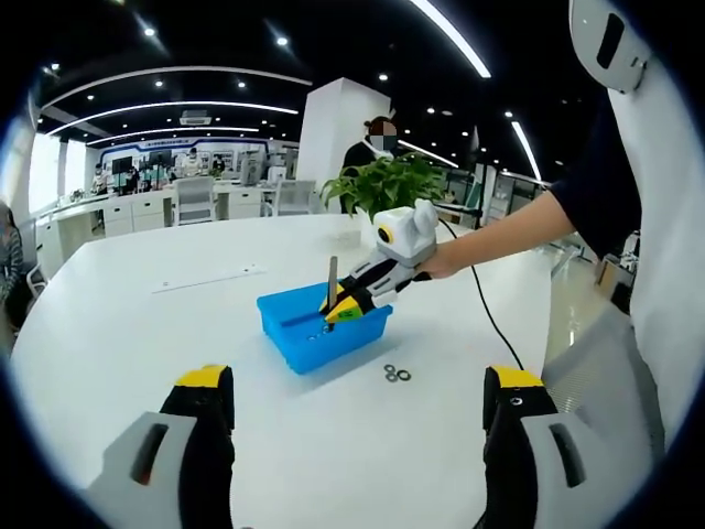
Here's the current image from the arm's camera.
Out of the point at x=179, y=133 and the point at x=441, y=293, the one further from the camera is the point at x=179, y=133.
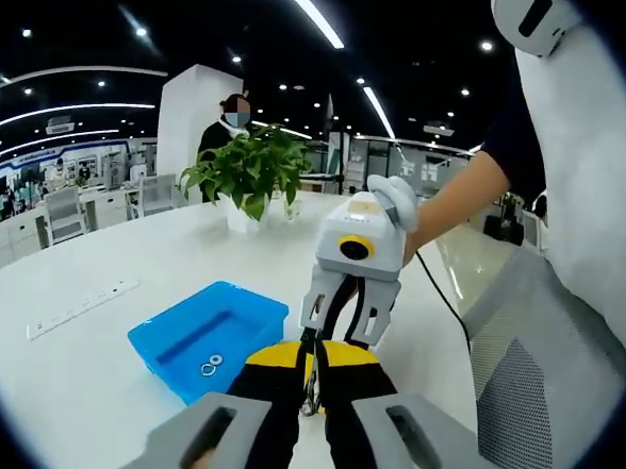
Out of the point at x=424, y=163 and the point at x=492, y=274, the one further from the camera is the point at x=424, y=163.
